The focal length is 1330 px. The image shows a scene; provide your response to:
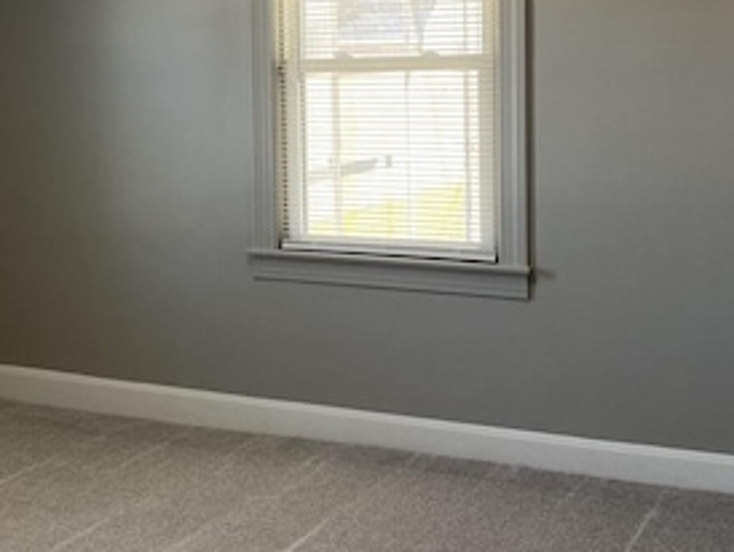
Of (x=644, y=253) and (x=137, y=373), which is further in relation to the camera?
(x=137, y=373)

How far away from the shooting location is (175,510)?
3985 mm

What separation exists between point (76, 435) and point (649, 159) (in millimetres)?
2191

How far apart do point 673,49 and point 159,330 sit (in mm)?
2099

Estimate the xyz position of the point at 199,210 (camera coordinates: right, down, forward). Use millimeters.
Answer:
(-609, -238, 4811)

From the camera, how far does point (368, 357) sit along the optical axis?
4.63 metres

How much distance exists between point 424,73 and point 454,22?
20 centimetres

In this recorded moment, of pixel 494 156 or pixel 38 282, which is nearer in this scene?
pixel 494 156

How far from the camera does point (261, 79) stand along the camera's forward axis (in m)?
4.63

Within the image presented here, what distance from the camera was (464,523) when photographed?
3911 millimetres

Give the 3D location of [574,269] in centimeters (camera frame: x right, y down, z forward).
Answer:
(65, -3, 430)

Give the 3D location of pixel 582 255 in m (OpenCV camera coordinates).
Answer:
(0.67, -0.07, 4.29)

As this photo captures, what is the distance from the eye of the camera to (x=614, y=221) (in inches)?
166

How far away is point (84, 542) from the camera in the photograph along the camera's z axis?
3.73 metres

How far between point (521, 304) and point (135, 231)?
1482mm

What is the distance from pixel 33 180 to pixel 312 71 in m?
1.25

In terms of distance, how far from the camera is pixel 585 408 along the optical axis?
436 centimetres

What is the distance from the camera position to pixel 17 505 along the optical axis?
4.02 metres

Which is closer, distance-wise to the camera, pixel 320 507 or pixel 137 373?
pixel 320 507

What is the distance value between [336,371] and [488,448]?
1.92 feet

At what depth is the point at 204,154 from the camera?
4.78 metres
